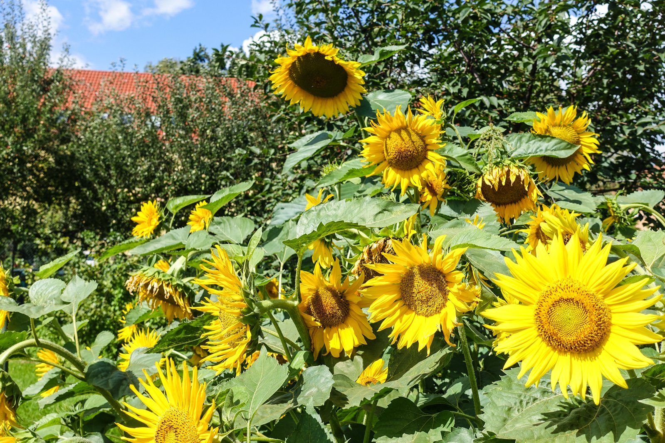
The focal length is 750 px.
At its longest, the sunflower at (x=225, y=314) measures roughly 0.20 m.
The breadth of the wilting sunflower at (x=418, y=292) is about 0.19 m.
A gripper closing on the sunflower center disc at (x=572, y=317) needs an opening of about 0.11 m.
